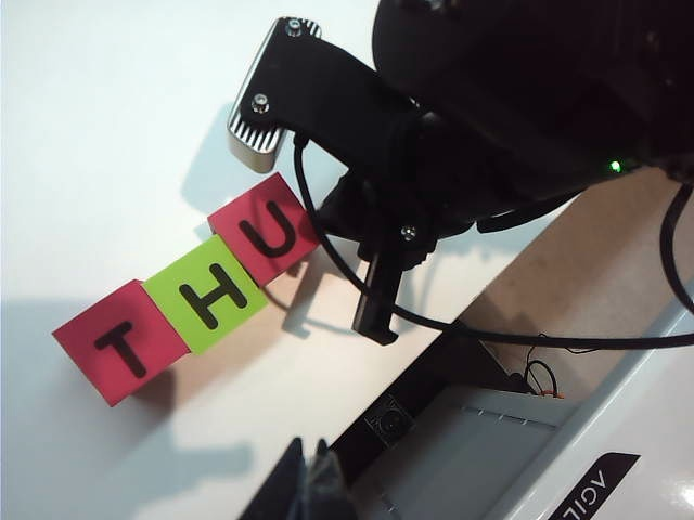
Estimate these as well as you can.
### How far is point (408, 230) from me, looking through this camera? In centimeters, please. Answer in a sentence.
From where the picture was taken, point (408, 230) is about 23.6 cm away.

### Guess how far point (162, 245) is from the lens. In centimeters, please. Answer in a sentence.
From the viewpoint of this photo, point (162, 245) is 32.9 cm away.

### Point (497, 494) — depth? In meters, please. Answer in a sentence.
The camera is separated from point (497, 494) by 0.485 m.

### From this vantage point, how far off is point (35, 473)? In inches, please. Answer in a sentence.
In camera coordinates, point (35, 473) has a depth of 11.8 in.

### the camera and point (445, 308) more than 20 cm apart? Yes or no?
Yes

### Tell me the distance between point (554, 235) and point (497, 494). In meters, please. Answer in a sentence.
The estimated distance from point (497, 494) to point (554, 235) is 0.946 m.

